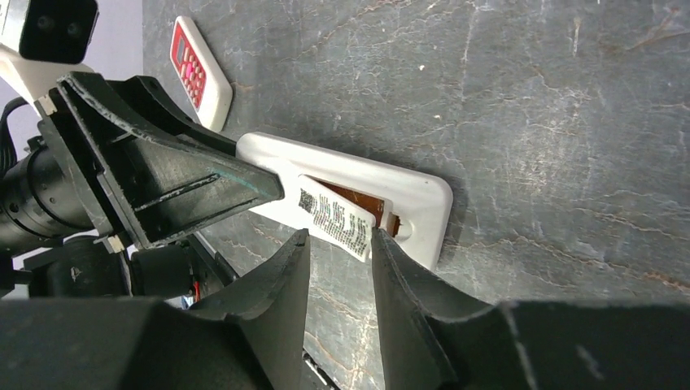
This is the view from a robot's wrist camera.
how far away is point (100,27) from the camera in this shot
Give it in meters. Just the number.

0.517

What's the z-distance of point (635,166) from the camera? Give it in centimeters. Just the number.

11.5

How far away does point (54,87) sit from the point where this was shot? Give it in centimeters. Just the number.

19.4

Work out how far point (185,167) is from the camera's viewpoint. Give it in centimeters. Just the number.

19.5

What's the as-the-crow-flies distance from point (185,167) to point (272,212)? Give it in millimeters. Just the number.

54

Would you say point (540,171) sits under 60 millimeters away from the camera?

no

